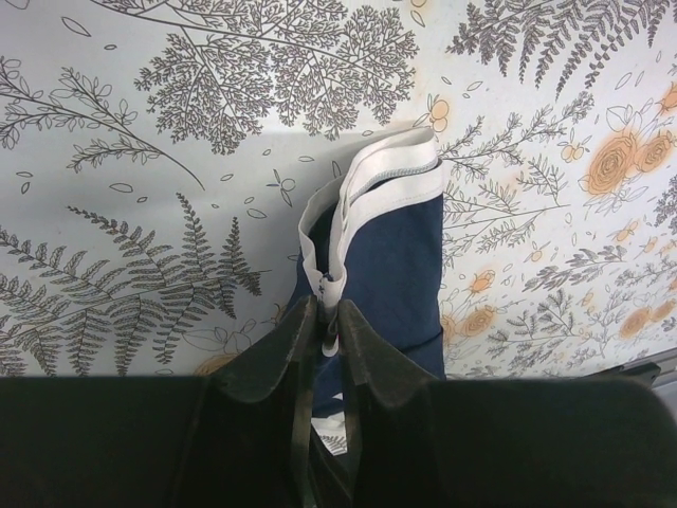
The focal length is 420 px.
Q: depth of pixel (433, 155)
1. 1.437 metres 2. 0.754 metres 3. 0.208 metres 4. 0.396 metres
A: 3
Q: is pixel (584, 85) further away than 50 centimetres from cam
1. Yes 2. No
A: 2
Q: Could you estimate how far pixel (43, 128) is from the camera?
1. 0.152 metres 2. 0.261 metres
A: 1
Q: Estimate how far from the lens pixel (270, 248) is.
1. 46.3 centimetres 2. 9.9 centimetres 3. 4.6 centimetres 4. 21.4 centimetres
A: 4
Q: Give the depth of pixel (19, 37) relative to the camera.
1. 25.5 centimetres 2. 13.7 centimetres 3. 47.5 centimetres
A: 2
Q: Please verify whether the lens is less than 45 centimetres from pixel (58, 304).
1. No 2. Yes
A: 2
